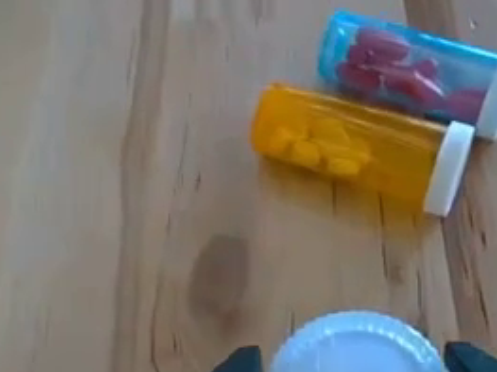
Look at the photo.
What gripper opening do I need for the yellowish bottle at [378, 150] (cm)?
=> The estimated width of the yellowish bottle at [378, 150] is 2.2cm.
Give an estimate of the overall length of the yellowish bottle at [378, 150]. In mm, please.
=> The object referred to as the yellowish bottle at [378, 150] is roughly 62mm long.
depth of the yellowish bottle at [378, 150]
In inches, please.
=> The distance from the camera to the yellowish bottle at [378, 150] is 6.9in.
